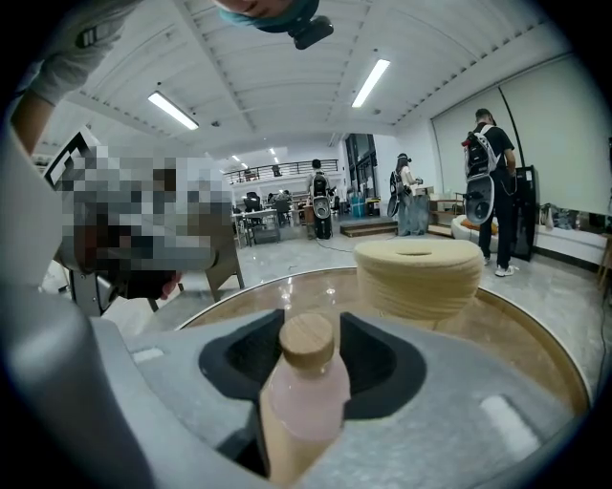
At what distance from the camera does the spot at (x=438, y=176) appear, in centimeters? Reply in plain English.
The camera sees the spot at (x=438, y=176) at a depth of 247.0 centimeters.
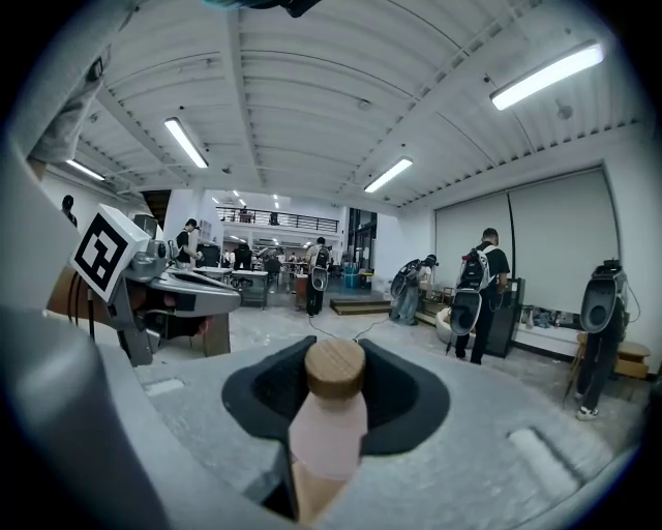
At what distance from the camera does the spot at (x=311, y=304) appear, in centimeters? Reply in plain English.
The camera sees the spot at (x=311, y=304) at a depth of 330.3 centimeters.
